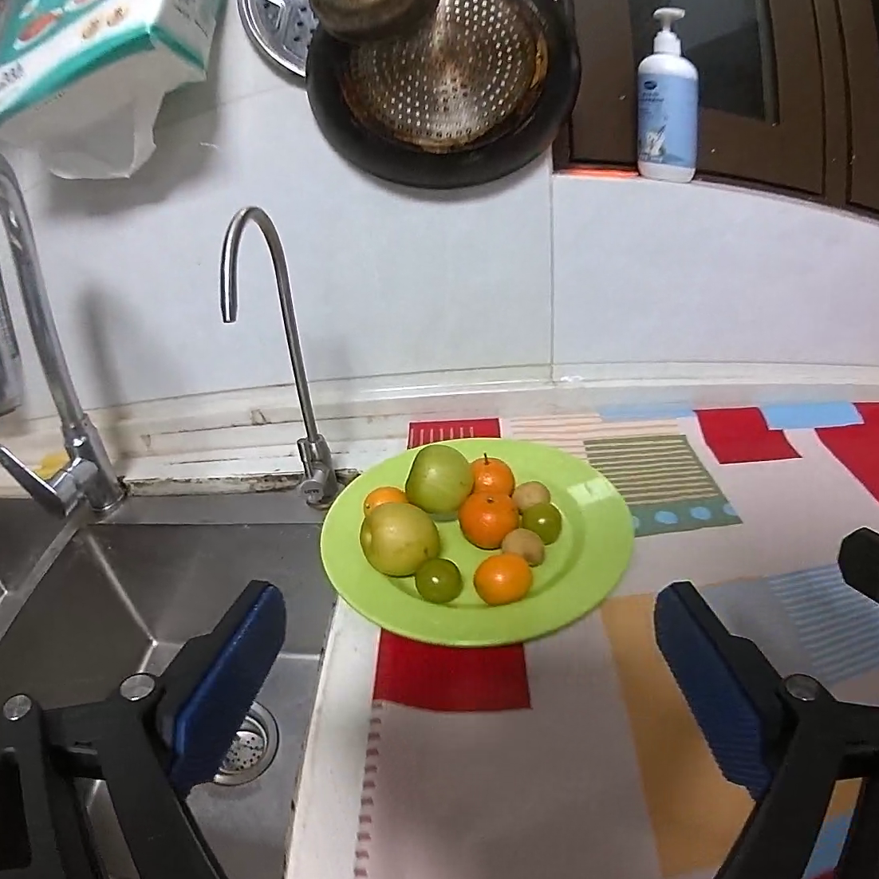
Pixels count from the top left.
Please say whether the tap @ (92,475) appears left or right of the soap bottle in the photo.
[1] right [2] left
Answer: 2
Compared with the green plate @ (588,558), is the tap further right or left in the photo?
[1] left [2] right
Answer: 1
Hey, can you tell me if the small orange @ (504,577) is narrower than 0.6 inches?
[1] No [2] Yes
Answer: 1
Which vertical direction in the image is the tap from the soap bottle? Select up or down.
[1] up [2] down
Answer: 2
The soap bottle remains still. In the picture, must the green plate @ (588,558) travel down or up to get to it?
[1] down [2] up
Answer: 2
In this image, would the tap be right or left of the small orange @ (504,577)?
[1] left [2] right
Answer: 1
